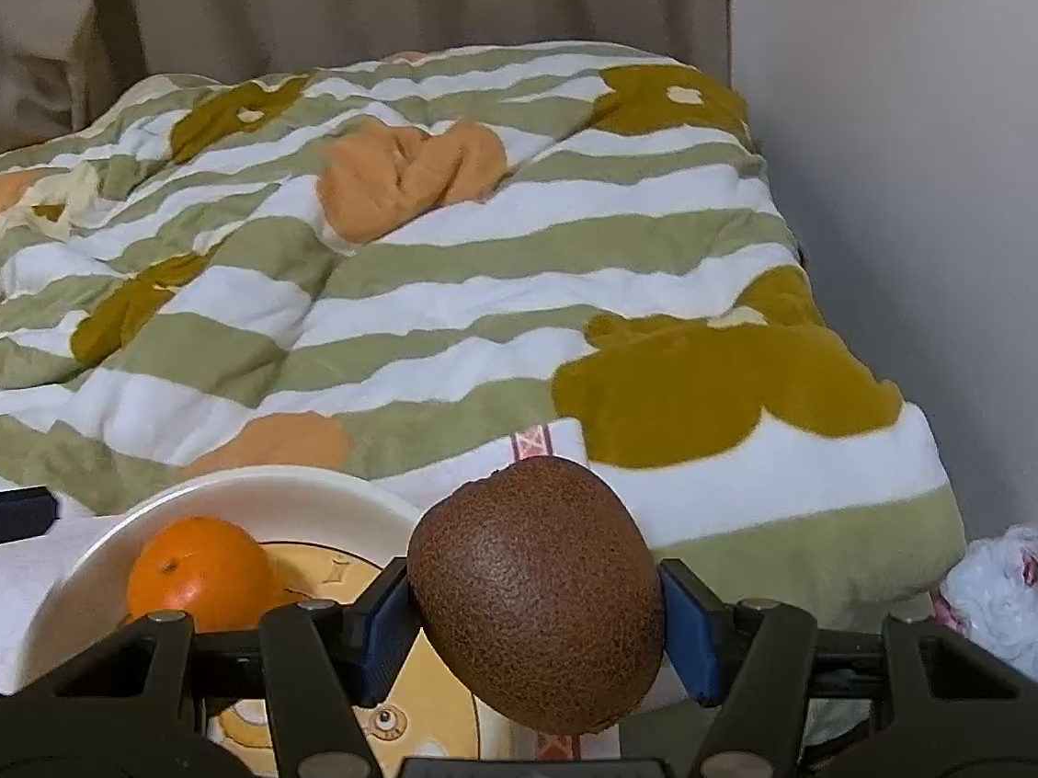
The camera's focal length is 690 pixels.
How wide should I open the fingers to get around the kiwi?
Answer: I'd say 0.046 m.
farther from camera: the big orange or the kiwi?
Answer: Probably the big orange.
